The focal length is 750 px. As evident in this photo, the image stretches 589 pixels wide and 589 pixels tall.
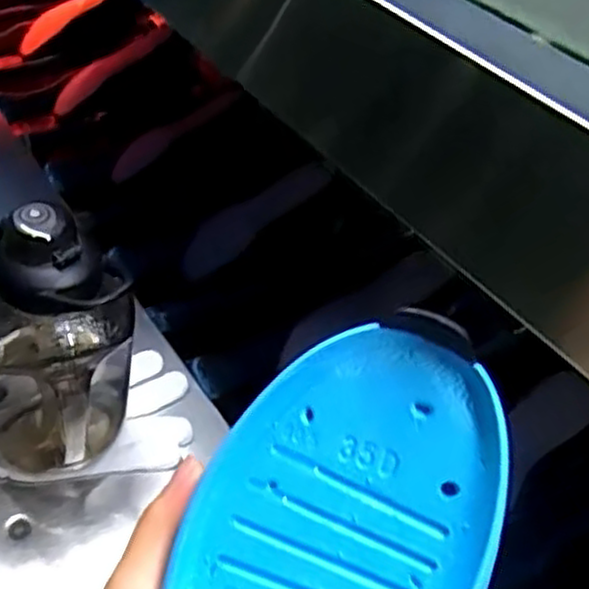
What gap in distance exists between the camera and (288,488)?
0.260 meters

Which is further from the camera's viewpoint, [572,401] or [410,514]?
[572,401]

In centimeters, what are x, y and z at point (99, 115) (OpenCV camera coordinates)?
(-30.3, -27.9, 112.4)

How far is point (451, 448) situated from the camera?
0.251 meters

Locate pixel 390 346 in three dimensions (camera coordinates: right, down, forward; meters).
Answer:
(0.030, 0.017, 0.254)

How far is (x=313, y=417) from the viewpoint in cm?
26.1

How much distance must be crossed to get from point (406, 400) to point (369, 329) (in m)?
0.026

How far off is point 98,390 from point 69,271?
0.154 meters

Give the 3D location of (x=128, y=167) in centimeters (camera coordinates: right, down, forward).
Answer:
(-22.1, -17.0, 97.3)

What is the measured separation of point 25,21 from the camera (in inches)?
48.10

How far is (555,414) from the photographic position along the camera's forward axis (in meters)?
0.745

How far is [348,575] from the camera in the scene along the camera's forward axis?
0.253 m

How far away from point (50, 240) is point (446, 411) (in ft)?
1.064

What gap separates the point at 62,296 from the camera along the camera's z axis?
47.9 centimetres

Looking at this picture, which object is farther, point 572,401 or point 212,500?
point 572,401

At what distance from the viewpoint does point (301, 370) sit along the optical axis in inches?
10.16

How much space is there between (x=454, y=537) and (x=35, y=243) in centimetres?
34.9

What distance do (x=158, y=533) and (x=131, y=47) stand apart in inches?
40.60

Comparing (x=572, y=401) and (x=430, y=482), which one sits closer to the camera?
(x=430, y=482)

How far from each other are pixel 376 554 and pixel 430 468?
33mm

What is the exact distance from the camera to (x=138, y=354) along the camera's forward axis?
0.700m
